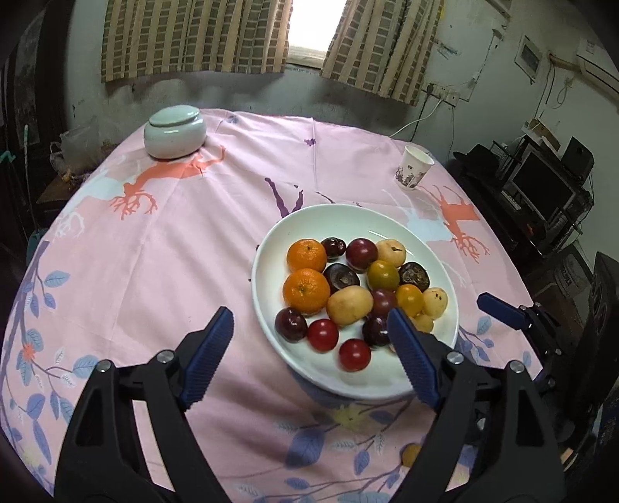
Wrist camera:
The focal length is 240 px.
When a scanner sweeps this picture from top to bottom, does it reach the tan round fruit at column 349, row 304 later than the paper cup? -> yes
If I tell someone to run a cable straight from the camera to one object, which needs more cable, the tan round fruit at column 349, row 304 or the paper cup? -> the paper cup
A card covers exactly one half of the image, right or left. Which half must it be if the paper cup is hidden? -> right
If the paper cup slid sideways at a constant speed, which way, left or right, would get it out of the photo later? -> left
